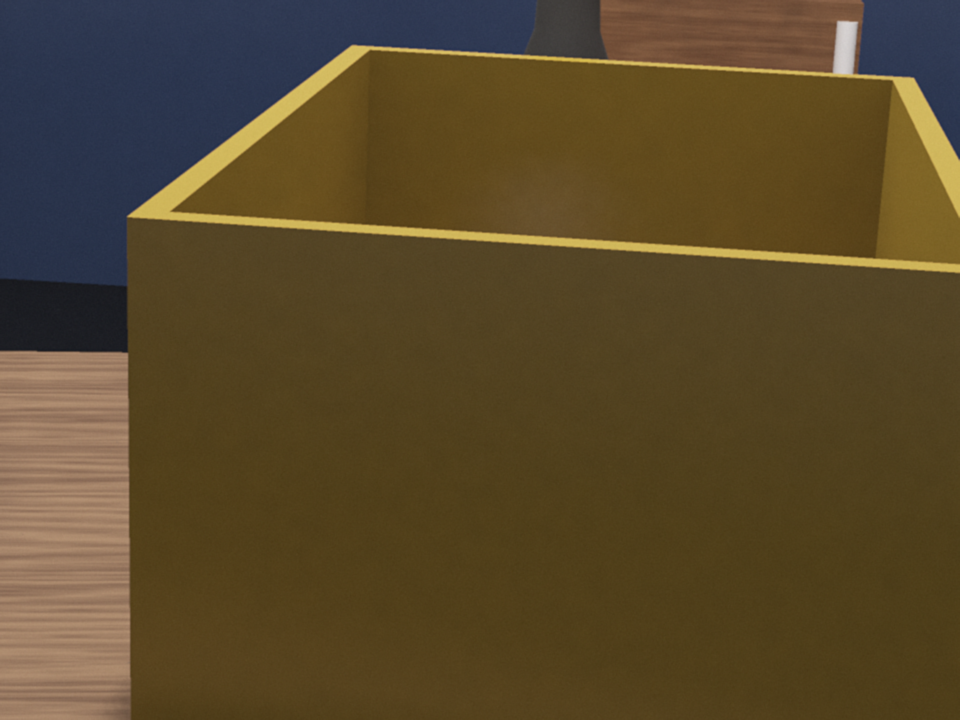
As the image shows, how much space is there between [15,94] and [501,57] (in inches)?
143.66

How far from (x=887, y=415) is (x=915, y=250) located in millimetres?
199

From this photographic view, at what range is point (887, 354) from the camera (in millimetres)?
601

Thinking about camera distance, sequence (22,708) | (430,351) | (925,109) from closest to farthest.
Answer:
(430,351) → (22,708) → (925,109)

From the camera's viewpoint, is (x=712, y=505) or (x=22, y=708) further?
(x=22, y=708)

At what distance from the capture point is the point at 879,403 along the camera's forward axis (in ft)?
1.985

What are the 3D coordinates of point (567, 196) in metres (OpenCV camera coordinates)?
(0.041, -0.077, 0.976)

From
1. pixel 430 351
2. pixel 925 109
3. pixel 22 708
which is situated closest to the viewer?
pixel 430 351

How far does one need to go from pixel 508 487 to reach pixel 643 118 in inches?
14.73

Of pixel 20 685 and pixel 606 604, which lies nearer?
pixel 606 604

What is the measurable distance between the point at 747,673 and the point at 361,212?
40.6 cm

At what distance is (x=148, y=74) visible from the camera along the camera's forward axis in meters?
4.409

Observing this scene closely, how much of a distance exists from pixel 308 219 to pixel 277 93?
360.4 centimetres

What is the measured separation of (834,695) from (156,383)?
0.226 m

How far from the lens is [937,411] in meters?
0.604

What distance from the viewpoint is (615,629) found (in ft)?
2.081

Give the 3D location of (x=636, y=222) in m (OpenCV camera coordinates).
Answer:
(0.073, -0.064, 0.976)

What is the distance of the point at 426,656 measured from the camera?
2.114 ft

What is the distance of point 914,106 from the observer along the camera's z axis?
874mm

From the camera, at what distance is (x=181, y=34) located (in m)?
4.379

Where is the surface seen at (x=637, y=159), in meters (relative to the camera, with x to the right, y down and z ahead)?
(0.073, -0.093, 0.968)

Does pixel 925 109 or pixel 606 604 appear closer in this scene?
pixel 606 604

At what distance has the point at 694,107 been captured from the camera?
0.958 meters
